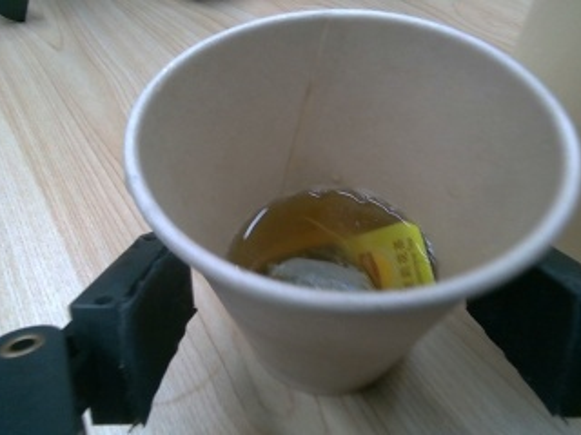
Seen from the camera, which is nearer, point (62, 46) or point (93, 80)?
point (93, 80)

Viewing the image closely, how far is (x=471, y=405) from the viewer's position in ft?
0.371

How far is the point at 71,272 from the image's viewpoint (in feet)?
0.474

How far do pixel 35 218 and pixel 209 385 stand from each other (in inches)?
4.03

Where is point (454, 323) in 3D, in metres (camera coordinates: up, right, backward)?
(-0.035, 0.054, -0.128)

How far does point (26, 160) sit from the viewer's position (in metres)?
0.182

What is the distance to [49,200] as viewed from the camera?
0.166m

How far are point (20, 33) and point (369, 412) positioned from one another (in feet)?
0.988

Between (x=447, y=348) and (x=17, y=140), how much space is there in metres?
0.209

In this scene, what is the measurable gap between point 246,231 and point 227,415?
2.12 inches

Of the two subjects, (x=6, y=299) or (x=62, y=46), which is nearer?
(x=6, y=299)

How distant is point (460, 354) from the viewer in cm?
12.2

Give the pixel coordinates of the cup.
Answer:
[340,207]

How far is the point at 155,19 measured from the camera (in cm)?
26.3

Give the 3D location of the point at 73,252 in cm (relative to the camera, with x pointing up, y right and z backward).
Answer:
(-1.3, -8.2, -14.9)

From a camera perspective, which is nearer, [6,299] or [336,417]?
[336,417]

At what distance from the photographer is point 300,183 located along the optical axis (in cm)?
11.5

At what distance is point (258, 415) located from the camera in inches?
4.47
